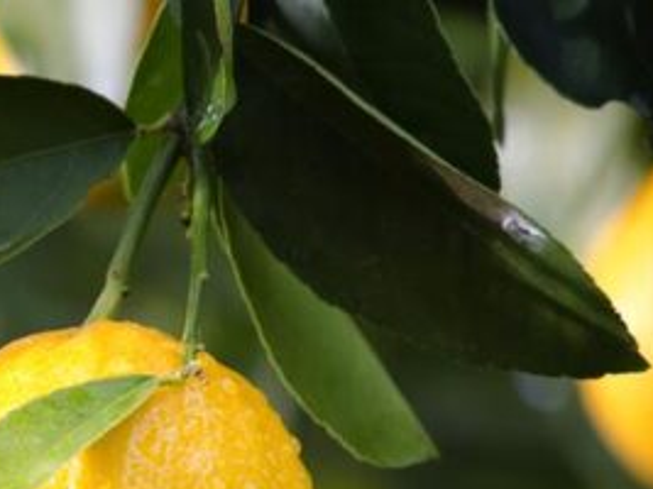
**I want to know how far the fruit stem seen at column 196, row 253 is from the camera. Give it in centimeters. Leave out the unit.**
59.7

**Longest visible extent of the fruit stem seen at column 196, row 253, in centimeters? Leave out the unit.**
3.3

